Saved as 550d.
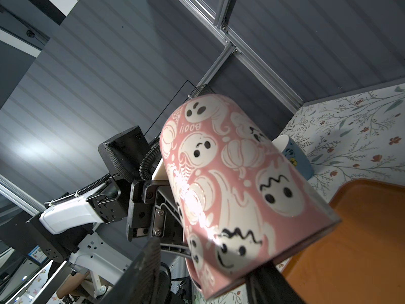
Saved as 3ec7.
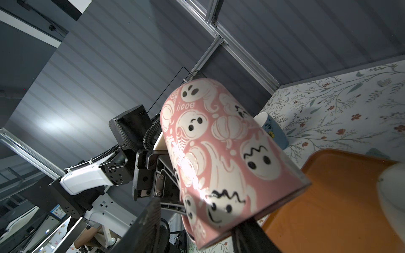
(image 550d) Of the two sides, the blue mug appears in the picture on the right.
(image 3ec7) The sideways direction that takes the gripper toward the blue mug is right.
